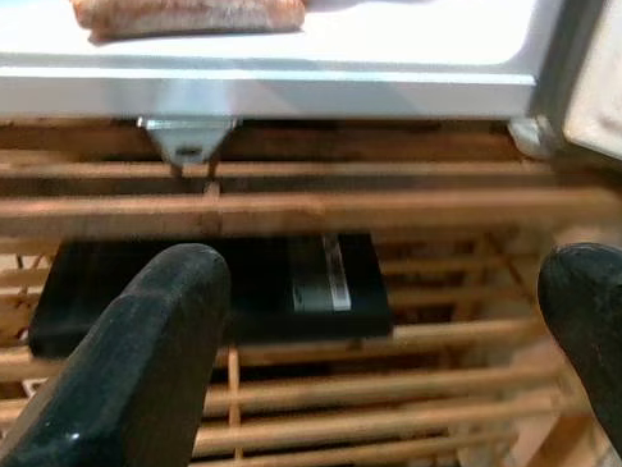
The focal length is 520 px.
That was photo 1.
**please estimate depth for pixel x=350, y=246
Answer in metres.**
0.423 meters.

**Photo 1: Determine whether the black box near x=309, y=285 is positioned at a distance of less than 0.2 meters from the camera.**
No.

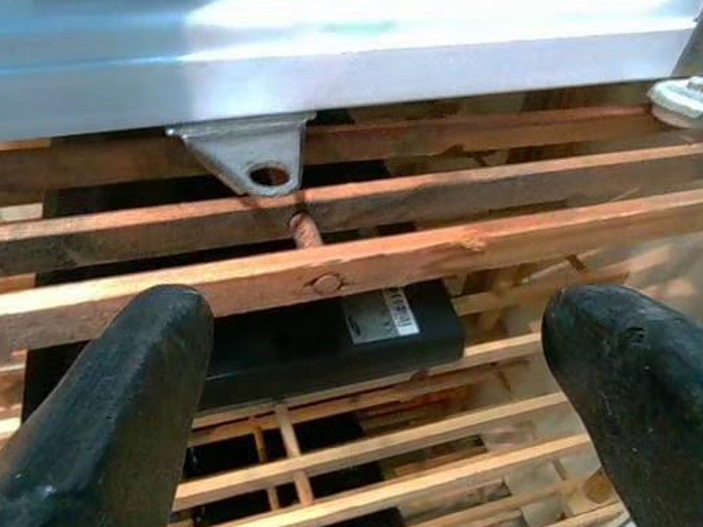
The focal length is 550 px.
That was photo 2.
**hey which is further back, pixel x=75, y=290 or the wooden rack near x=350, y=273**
The wooden rack near x=350, y=273.

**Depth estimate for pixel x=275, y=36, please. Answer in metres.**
0.174 meters.

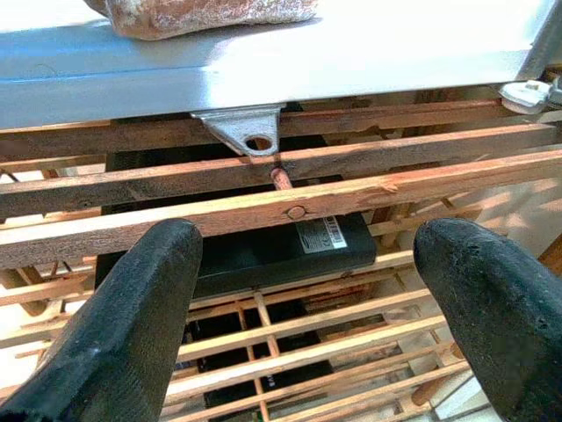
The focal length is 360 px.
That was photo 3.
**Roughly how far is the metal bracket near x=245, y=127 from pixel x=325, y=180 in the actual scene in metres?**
0.049 meters.

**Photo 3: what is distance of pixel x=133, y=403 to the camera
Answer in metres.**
0.061 meters.

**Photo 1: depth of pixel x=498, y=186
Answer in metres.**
0.274 meters.

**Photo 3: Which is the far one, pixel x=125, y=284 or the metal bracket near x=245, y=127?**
The metal bracket near x=245, y=127.

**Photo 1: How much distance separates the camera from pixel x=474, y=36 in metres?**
0.313 meters.

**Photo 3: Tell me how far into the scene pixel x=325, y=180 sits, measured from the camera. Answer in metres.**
0.185 meters.

